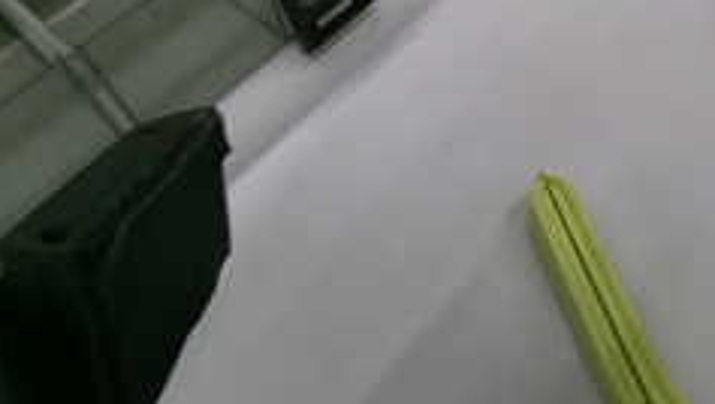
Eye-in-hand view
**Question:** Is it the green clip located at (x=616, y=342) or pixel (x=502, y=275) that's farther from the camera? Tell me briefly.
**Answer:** Comparing pixel (x=502, y=275) and the green clip located at (x=616, y=342), the more distant object is pixel (x=502, y=275).

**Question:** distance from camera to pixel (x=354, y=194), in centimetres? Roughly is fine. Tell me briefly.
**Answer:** Pixel (x=354, y=194) is at a depth of 16 centimetres.

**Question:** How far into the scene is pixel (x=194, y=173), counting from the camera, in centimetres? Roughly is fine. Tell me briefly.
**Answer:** Pixel (x=194, y=173) appears at a camera distance of 9 centimetres.

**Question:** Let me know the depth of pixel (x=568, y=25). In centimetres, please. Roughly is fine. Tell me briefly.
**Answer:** The estimated depth of pixel (x=568, y=25) from the camera is 17 centimetres.

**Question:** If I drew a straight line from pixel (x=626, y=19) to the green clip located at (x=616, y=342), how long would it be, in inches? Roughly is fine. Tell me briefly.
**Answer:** From pixel (x=626, y=19) to the green clip located at (x=616, y=342) it is 4 inches.

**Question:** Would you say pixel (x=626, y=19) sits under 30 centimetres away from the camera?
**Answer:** yes

